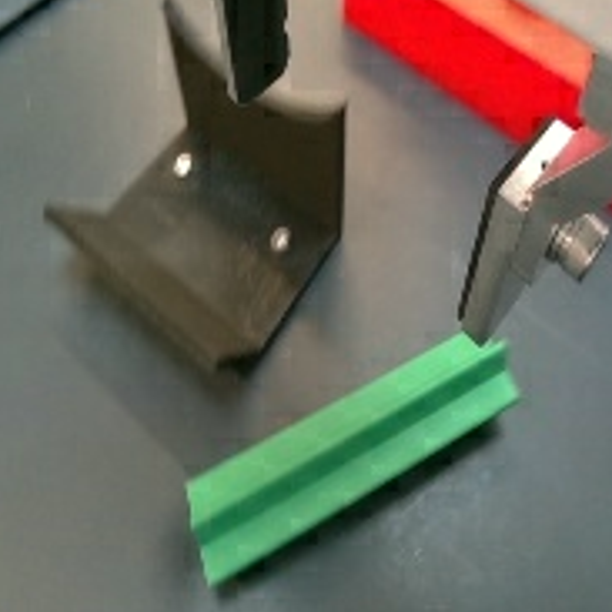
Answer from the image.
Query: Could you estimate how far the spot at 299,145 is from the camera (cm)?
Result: approximately 28 centimeters
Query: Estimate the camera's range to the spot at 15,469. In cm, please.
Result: approximately 26 centimeters
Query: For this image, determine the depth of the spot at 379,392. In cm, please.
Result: approximately 24 centimeters
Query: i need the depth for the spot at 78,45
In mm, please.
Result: approximately 390 millimeters
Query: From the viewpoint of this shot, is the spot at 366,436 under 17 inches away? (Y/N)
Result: Y
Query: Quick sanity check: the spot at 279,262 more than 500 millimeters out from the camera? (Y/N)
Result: N
